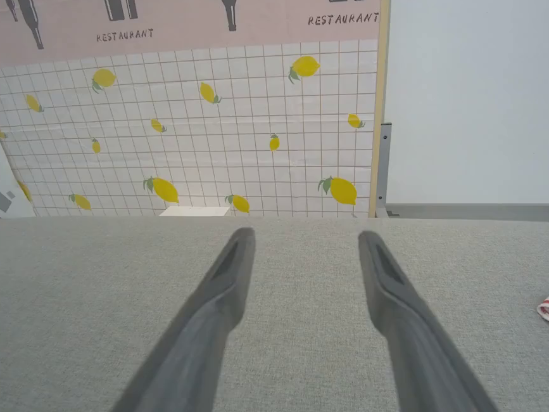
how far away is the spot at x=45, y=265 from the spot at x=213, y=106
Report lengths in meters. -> 0.576
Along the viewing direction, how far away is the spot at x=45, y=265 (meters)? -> 0.378
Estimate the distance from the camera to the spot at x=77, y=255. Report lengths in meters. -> 0.393
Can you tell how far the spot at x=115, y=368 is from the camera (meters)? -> 0.236
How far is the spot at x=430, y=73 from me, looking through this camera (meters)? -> 0.839
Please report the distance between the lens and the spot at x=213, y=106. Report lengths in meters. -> 0.834
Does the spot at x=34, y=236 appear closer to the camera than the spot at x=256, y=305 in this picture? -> no
